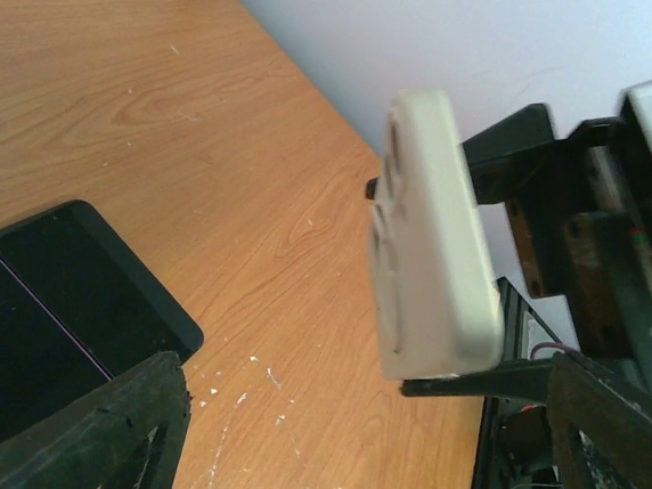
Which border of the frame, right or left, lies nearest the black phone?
left
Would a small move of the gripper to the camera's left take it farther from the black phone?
no
